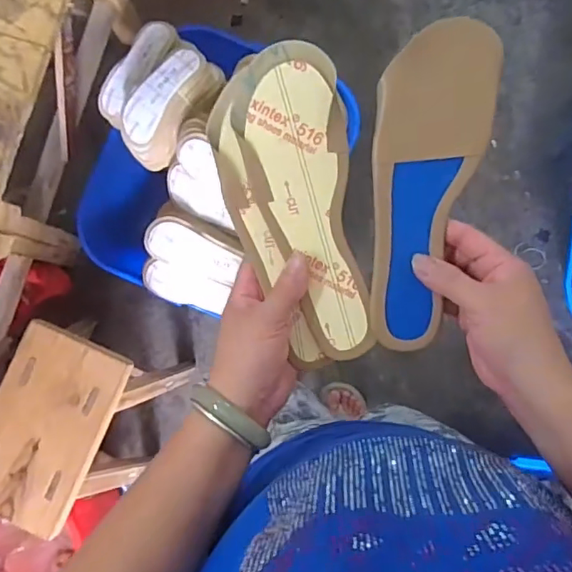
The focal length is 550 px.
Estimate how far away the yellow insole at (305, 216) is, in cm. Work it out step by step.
Edges: (273, 43), (331, 358)
Actual size ~ 23.6 cm
Size in the image = sqrt((331 - 273)**2 + (358 - 43)**2) = 320 px
Depth = focal length * actual size / size in the image = 550 * 23.6 / 320 = 40.6 cm
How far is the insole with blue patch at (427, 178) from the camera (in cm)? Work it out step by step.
Edges: (454, 16), (397, 351)
Actual size ~ 24.2 cm
Size in the image = sqrt((454 - 397)**2 + (351 - 16)**2) = 340 px
Depth = focal length * actual size / size in the image = 550 * 24.2 / 340 = 39.1 cm
